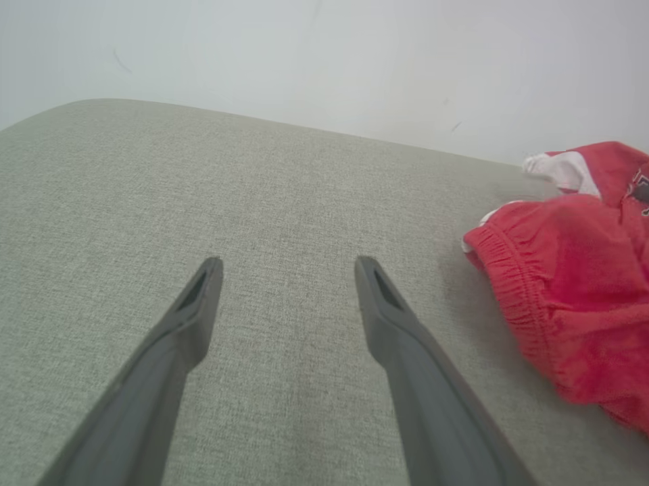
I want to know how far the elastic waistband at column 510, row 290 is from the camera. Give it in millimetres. The depth is 185 millimetres.
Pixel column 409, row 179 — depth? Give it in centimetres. The camera is 34.6 centimetres from pixel column 409, row 179.
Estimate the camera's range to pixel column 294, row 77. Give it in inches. It's roughly 21.8 inches from the lens.
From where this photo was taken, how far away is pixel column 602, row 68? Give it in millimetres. 559 millimetres.
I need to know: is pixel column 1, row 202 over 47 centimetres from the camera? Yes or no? no
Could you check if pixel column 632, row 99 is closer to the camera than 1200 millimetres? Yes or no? yes
